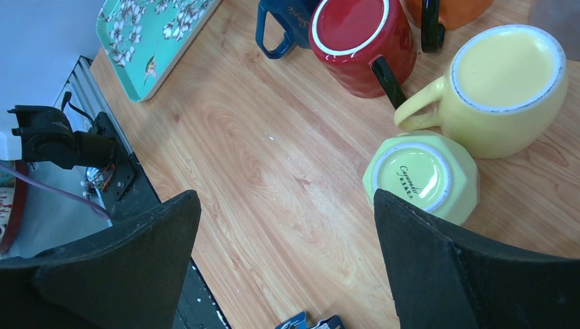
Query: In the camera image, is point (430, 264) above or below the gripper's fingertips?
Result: below
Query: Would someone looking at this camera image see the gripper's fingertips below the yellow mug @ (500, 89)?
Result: yes
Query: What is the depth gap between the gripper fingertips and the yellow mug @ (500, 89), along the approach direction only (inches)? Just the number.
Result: 2.6
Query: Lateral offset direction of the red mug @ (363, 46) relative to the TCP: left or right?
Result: right
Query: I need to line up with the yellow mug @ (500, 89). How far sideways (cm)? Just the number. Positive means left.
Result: -13.5
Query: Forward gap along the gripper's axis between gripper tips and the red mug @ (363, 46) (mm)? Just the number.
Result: 148
